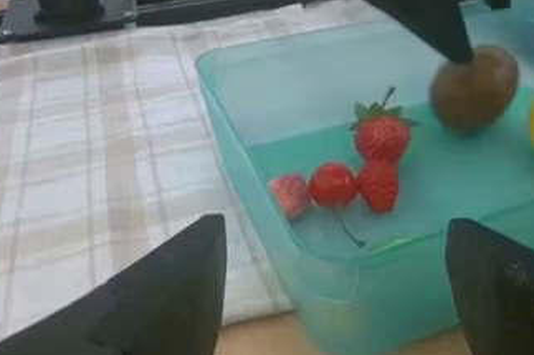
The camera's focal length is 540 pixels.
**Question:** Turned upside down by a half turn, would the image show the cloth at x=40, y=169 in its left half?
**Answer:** no

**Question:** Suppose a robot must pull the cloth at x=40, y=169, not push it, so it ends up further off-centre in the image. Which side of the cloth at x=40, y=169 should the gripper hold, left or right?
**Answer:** left

